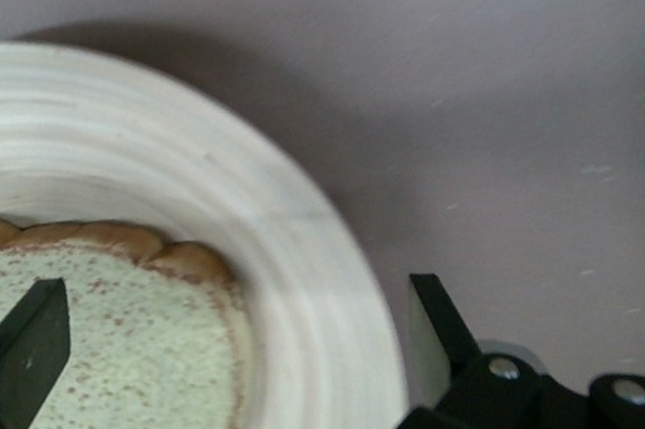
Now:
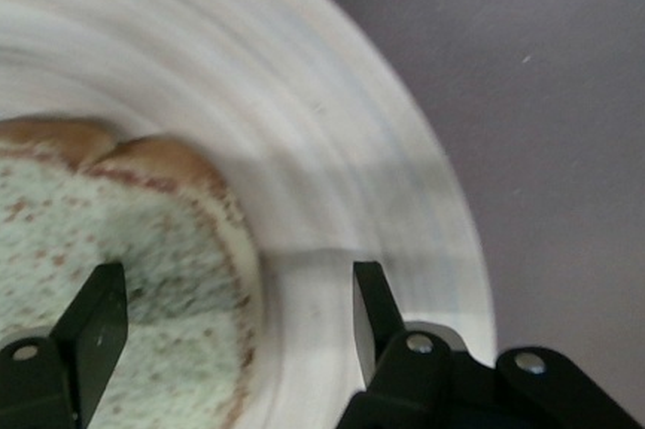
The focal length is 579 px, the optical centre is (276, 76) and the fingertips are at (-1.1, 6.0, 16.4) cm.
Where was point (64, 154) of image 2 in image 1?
[130, 253]
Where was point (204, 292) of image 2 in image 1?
[213, 353]
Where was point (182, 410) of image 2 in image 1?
out of view
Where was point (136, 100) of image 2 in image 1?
[179, 218]
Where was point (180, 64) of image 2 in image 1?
[210, 200]
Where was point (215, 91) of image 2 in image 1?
[231, 219]
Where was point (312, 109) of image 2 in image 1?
[292, 238]
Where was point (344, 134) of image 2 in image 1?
[312, 257]
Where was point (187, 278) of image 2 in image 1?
[202, 342]
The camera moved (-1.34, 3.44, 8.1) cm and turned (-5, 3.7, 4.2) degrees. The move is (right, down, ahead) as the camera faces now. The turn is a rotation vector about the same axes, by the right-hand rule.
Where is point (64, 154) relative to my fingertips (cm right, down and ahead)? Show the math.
Same point in image 1: (130, 253)
Lens distortion: small
Corrected for the turn = (130, 253) rotated by (5, -3.7, -4.2) degrees = (105, 213)
Shift in y = 213 - 154 = 59 px
Pixels from centre = 213 - 76 = 137 px
Depth = (focal length * move down - pixels from centre * move ahead) / shift = (579 * 3.44 - 137 * 8.1) / 59 = (1991.76 - 1109.7) / 59 = 882.06 / 59 = 15.0 cm
Right of the camera = (x - centre x) * depth / focal length = (64 - 276) * 15.0 / 579 = -5.5 cm
Down from the camera = (y - centre y) * depth / focal length = (154 - 76) * 15.0 / 579 = 2.0 cm
From the fingertips = (right, down, depth) - fingertips = (-5.5, 2.0, 15.0) - (-1.1, 6.0, 16.4) = (-4.4, -4.0, -1.4) cm
Is that point where the fingertips would close? no
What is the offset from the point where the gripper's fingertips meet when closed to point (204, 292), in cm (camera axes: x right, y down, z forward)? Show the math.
Same point in image 1: (213, 353)
Lens distortion: small
Corrected for the turn = (213, 353) rotated by (5, -3.7, -4.2) degrees = (196, 300)
Shift in x = 196 - 204 = -8 px, too small to triangulate
Depth ≈ 15.9 cm
Right of the camera = (x - centre x) * depth / focal length = (204 - 276) * 15.9 / 579 = -2.0 cm
Down from the camera = (y - centre y) * depth / focal length = (292 - 76) * 15.9 / 579 = 5.9 cm
From the fingertips = (right, down, depth) - fingertips = (-2.0, 5.9, 15.9) - (-1.1, 6.0, 16.4) = (-0.9, -0.1, -0.5) cm
Is that point where the fingertips would close? yes
